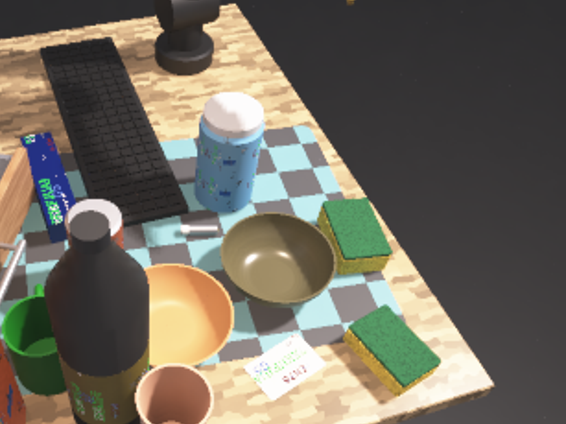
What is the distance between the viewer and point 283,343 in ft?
2.514

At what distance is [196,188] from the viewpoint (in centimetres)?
88.9

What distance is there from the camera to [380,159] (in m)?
2.493

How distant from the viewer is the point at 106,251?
45.5 cm

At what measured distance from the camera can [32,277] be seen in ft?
2.518

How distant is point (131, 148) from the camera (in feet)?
3.079

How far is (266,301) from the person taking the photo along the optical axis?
749mm

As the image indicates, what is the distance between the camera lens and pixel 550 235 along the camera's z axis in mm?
2355

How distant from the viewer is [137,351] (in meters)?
0.532
